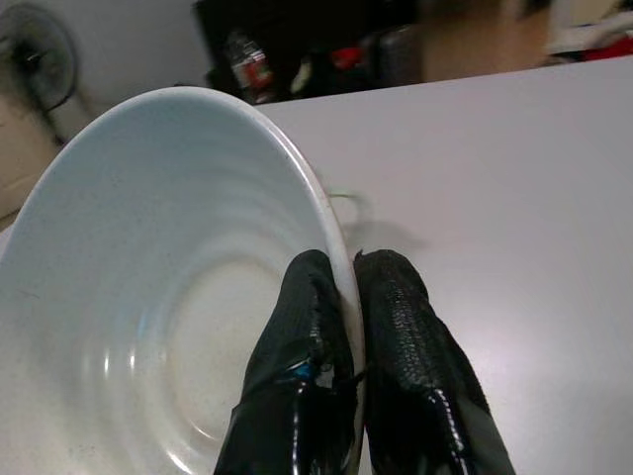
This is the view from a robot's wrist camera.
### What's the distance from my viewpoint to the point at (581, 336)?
around 23 cm

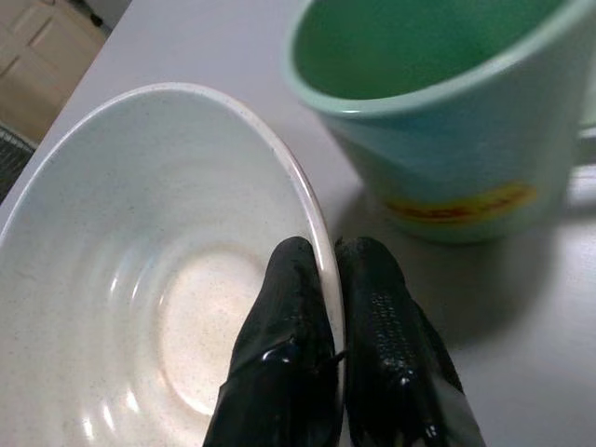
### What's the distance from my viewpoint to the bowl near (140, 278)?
around 17 cm

